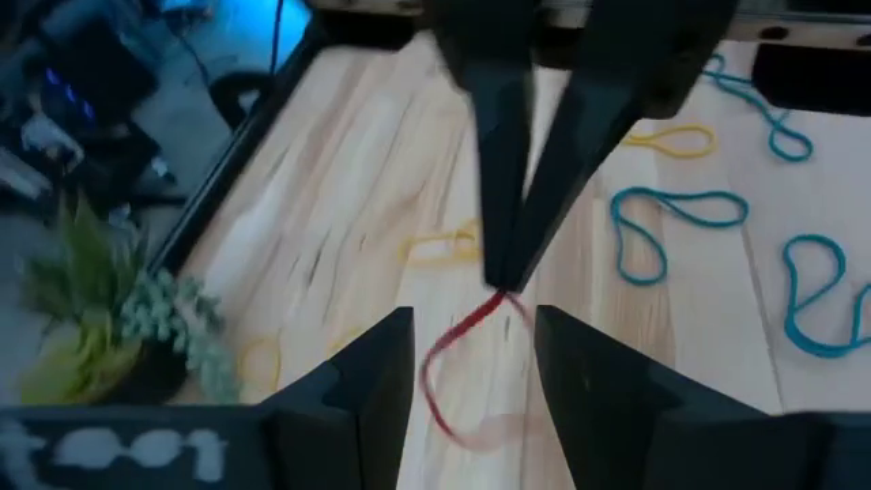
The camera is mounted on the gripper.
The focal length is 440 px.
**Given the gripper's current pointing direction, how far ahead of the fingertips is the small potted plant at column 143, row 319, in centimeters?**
15.2 centimeters

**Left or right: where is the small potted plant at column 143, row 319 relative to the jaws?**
left

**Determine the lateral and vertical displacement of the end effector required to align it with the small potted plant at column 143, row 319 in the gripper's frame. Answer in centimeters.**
left by 20.0 centimeters; down by 8.3 centimeters

